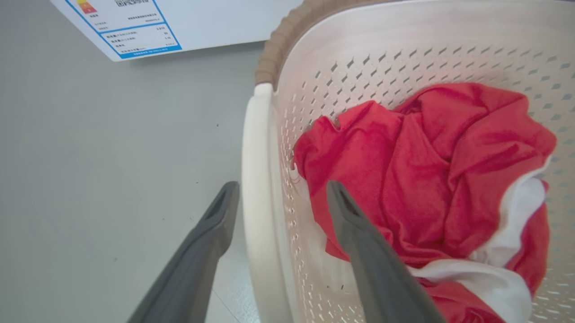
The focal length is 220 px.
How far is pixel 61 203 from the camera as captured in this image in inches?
8.86

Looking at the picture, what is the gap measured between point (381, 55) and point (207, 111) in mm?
184

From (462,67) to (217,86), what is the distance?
23.9 cm

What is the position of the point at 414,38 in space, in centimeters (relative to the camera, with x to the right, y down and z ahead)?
(9.0, -8.1, 14.9)

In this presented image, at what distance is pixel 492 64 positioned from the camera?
172mm

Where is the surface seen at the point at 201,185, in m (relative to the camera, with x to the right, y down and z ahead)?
(-0.088, 0.032, 0.229)

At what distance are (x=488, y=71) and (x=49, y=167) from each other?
44.9cm

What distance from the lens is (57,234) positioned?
218 mm

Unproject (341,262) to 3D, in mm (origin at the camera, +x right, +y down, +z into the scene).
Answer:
(51, 99, 200)

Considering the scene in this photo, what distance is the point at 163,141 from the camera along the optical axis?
24.0cm

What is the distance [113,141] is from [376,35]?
0.277 m

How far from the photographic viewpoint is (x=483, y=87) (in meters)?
0.181

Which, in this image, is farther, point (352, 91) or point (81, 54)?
point (81, 54)

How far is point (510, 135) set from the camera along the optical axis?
0.497 ft

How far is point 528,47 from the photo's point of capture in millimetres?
156

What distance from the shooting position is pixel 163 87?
0.832 ft

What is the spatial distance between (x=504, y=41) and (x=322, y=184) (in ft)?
0.582

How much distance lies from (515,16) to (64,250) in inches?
17.22

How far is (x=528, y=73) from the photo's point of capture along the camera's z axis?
0.173 meters
